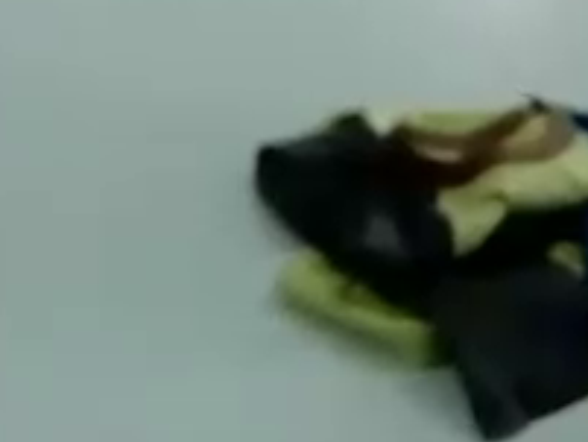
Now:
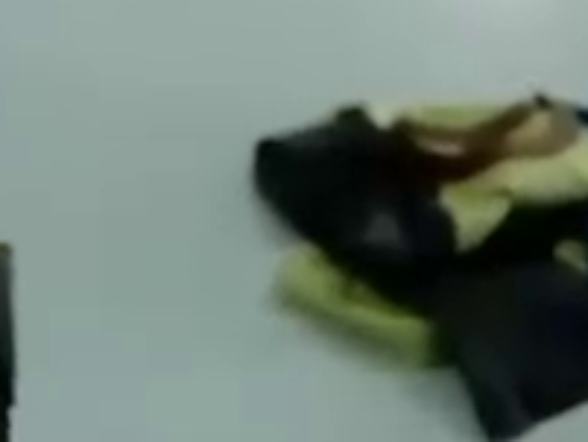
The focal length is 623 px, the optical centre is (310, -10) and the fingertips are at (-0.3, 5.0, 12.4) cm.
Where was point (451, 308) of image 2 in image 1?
[450, 310]
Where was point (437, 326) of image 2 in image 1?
[435, 327]
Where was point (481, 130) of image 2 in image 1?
[478, 135]
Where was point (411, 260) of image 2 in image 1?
[409, 263]
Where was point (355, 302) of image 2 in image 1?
[353, 305]
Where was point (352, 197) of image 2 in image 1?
[351, 202]
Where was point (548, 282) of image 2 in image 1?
[544, 284]
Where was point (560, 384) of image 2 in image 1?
[555, 384]
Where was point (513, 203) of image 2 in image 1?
[508, 207]
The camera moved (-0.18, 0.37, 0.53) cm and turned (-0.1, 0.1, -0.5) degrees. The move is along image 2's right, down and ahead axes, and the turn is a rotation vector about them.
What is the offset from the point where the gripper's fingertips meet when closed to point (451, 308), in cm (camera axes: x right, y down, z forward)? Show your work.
In image 1: (450, 310)
Lens distortion: too large to triangulate
Depth: about 24.2 cm
Right of the camera: about 6.2 cm
Down from the camera: about 13.9 cm
From the fingertips = (right, down, depth) - fingertips = (6.2, 13.9, 24.2) - (-0.3, 5.0, 12.4) = (6.5, 8.9, 11.8) cm
Between the fingers? no
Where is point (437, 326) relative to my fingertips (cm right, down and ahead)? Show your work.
In image 1: (435, 327)
Lens distortion: too large to triangulate
Depth: about 23.7 cm
Right of the camera: about 5.5 cm
Down from the camera: about 14.5 cm
From the fingertips = (right, down, depth) - fingertips = (5.5, 14.5, 23.7) - (-0.3, 5.0, 12.4) = (5.8, 9.5, 11.3) cm
Between the fingers? no
